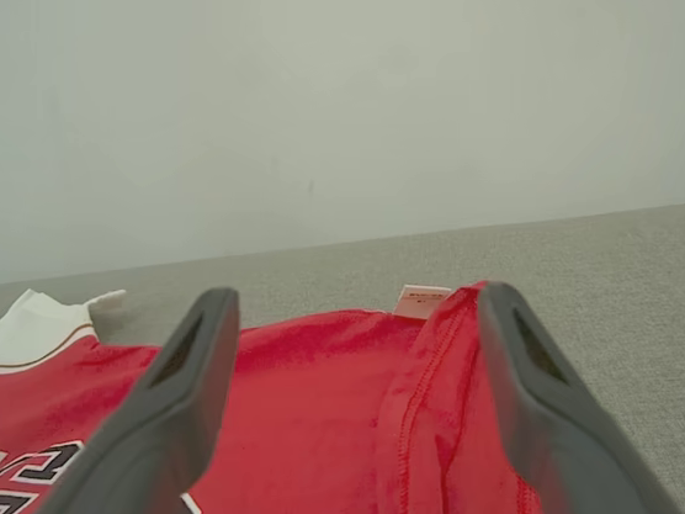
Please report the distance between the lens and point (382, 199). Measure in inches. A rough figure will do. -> 27 inches.
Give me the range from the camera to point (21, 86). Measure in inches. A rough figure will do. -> 28 inches.
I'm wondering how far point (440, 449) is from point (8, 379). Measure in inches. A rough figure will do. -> 11 inches.
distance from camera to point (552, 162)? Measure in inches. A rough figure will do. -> 25 inches.
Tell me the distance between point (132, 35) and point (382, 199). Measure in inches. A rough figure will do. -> 12 inches.
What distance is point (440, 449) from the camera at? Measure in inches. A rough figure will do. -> 10 inches.
